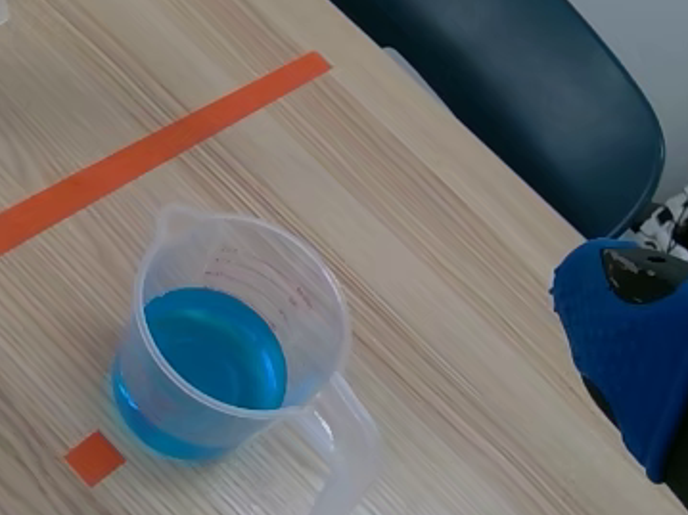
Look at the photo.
Say the depth of the spot at pixel column 535, row 100. Roughly is fine. Write numbers in words. -> sixty-three centimetres
What depth does the camera see the spot at pixel column 535, row 445 at? Roughly is fine. Write numbers in words. -> forty-six centimetres
Let me check the distance from the spot at pixel column 94, row 406 to the spot at pixel column 535, row 445. Roughly is fine. Write numbers in words. -> twenty-six centimetres
Of the spot at pixel column 549, row 416 and the spot at pixel column 89, row 420, which has the smaller depth? -> the spot at pixel column 89, row 420
Which lies at a shorter distance from the camera: the spot at pixel column 629, row 66 or the spot at pixel column 558, row 62? -> the spot at pixel column 558, row 62
